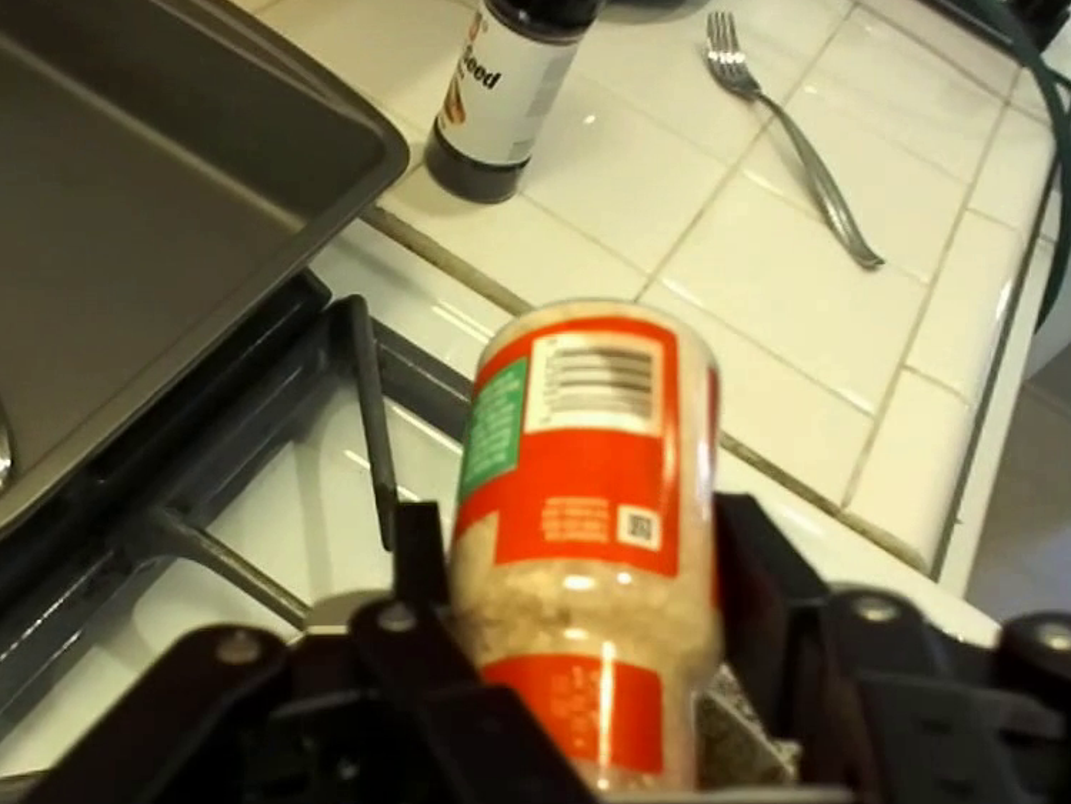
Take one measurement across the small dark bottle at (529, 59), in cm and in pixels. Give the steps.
True size ≈ 4.1 cm
Edges: (467, 37), (566, 73)
Size in the image = sqrt((566 - 467)^2 + (73 - 37)^2) = 105 px
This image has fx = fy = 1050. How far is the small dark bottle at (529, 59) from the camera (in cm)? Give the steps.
Distance from the camera = focal length * true size / size in the image = 1050 * 4.1 / 105 = 41.0 cm
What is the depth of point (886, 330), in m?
0.479
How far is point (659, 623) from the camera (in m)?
0.137
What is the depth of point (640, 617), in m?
0.136
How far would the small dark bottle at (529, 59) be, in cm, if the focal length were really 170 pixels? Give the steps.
Distance from the camera = focal length * true size / size in the image = 170 * 4.1 / 105 = 6.6 cm
